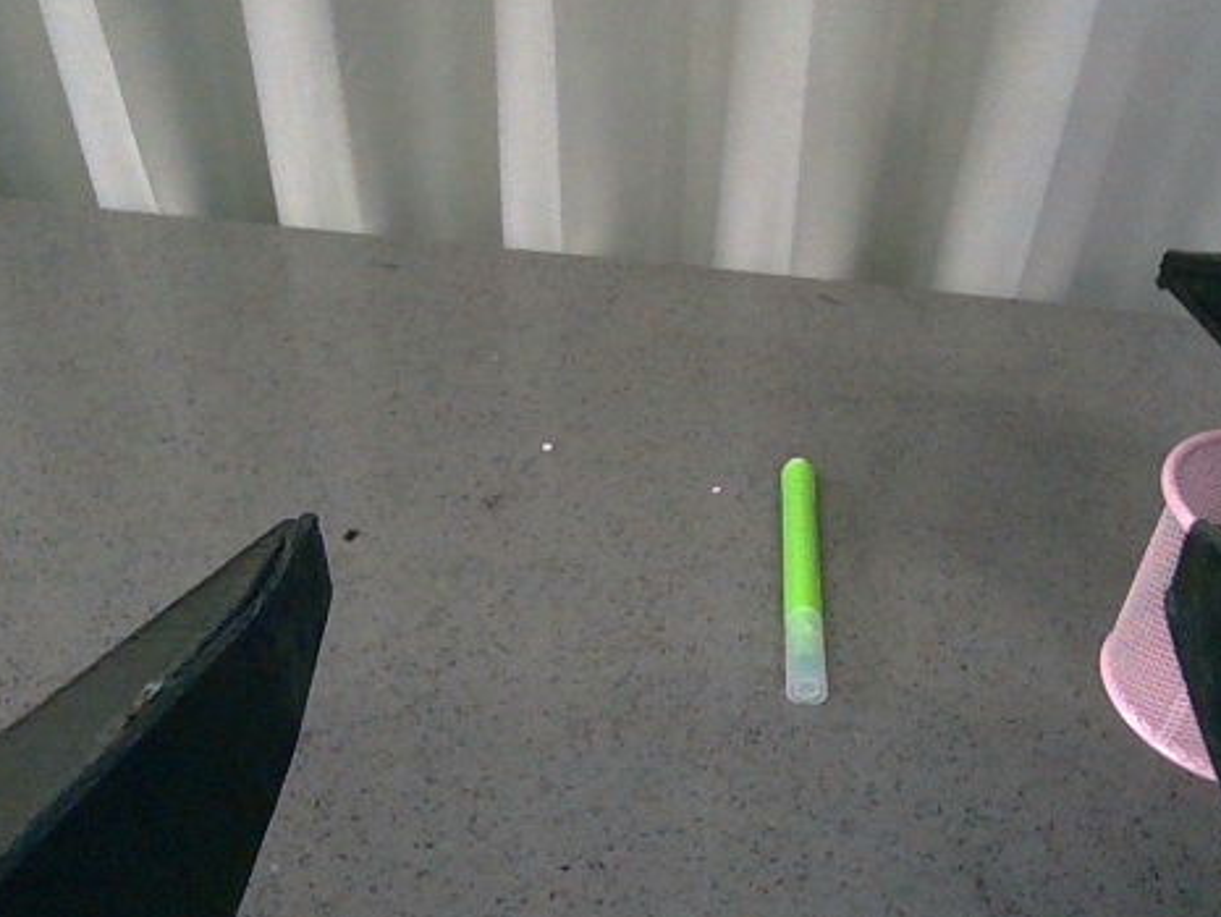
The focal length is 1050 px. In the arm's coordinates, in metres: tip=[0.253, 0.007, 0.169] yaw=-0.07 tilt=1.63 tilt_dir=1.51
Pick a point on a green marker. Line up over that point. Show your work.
Green marker: pixel (805, 614)
Going straight down, the gripper lands: below the picture
Error right in the picture ≈ 0.062 m
Error up in the picture ≈ 0.247 m
Picture right, in the arm's axes = (cos(yaw), sin(yaw)) = (cos(-0.07), sin(-0.07)) = (0.998, -0.070)
Picture up, in the arm's axes = (-sin(yaw), cos(yaw)) = (0.070, 0.998)
Move = error right × picture right + error up × picture up = 0.062 × (0.998, -0.070) + 0.247 × (0.070, 0.998) = (0.079, 0.242) m
Goal = tip + move = (0.253, 0.007) + (0.079, 0.242) = (0.332, 0.249) m
Length of the move = √(0.079² + 0.242²) = 0.255 m
Lined up before the move (within 0.02 m)? 0.255 ≥ 0.02, so no
